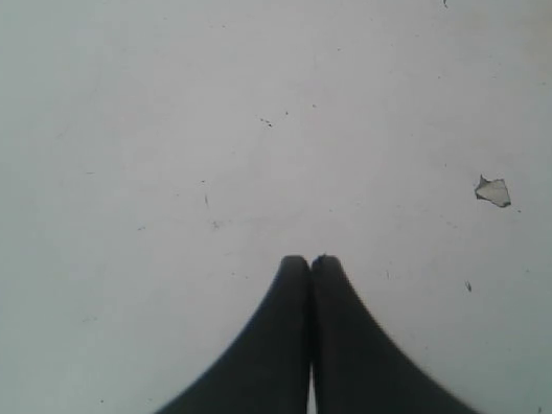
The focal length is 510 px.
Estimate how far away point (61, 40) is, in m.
0.33
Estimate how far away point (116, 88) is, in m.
0.31
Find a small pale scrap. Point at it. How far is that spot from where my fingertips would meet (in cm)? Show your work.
Where the fingertips would meet: at (309, 293), depth ≈ 12.0 cm
Small pale scrap: at (493, 190), depth ≈ 29.8 cm
Forward = object depth − fingertip depth = 29.8 − 12.0 = 17.8 cm
Right of the fingertips ≈ 10.9 cm
Down from the fingertips ≈ -1.2 cm
Straight-line distance = √(forward² + right² + down²) = √(17.8² + 10.9² + (-1.2)²) = 20.9 cm
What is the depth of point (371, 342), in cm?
8.1
